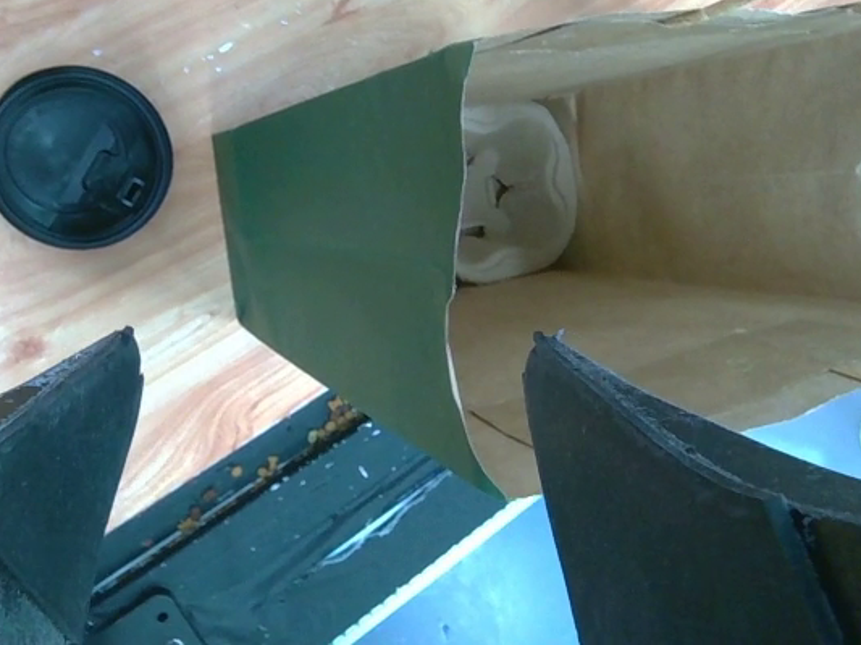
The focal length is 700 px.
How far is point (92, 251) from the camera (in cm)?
37.9
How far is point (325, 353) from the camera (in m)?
0.265
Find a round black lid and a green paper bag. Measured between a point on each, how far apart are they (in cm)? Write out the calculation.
Round black lid: pixel (76, 152), depth ≈ 35.8 cm
Green paper bag: pixel (790, 244), depth ≈ 30.2 cm
Gap across the image ≈ 33.5 cm
Depth gap = 35.8 - 30.2 = 5.6 cm
Distance = √(gap across the image² + depth gap²) = √(33.5² + 5.6²) = 34.0 cm
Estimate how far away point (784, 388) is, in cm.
20.9
